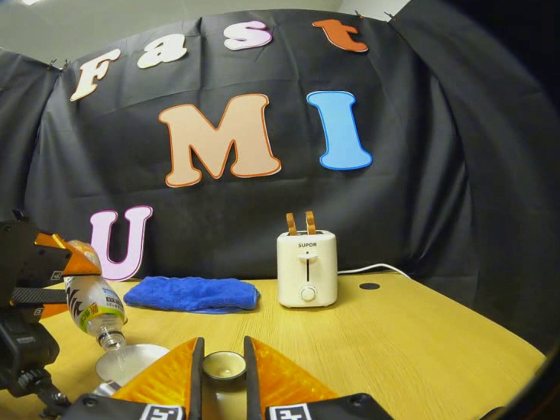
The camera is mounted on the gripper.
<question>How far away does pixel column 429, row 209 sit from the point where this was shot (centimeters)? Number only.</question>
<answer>66.5</answer>
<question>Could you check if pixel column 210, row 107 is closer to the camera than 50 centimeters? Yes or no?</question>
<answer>No.</answer>
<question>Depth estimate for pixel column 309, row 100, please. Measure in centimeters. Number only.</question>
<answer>76.2</answer>
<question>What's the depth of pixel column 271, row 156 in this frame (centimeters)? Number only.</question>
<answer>78.5</answer>
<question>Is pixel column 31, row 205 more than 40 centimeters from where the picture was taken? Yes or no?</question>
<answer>Yes.</answer>
